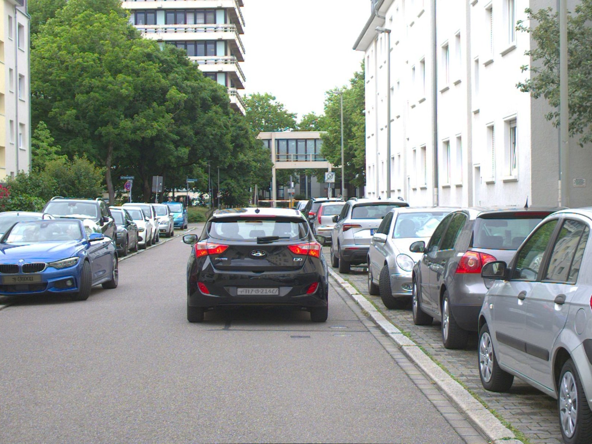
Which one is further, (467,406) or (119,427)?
(467,406)

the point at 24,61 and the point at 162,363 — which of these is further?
the point at 24,61

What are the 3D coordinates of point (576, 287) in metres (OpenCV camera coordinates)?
(1.86, 0.43, 8.41)

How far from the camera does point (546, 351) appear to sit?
27.8ft

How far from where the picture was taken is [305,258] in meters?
15.1

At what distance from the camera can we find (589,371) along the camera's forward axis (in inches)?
287

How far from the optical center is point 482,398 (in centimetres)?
983

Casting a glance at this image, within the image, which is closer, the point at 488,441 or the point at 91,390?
the point at 488,441

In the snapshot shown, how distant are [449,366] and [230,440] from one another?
13.4 ft

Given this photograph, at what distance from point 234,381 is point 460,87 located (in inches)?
1191

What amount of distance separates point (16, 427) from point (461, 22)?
3254cm

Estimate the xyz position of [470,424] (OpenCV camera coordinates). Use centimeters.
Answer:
(122, 140, 884)

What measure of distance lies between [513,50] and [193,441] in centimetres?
2411

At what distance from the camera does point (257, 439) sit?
8.17m

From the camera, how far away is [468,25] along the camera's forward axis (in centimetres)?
3820

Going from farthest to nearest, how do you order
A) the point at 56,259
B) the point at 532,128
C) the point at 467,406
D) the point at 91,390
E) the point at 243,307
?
1. the point at 532,128
2. the point at 56,259
3. the point at 243,307
4. the point at 91,390
5. the point at 467,406

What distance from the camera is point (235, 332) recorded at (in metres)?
14.8

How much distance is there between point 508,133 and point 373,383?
22.1 metres

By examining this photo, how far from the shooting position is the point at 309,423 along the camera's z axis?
29.1 feet

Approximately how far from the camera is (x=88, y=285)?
20.2m

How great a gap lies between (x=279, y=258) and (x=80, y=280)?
19.8ft

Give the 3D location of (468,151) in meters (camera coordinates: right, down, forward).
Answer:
(5.29, -2.13, 38.86)

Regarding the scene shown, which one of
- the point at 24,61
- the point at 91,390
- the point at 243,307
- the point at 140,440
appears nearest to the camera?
the point at 140,440
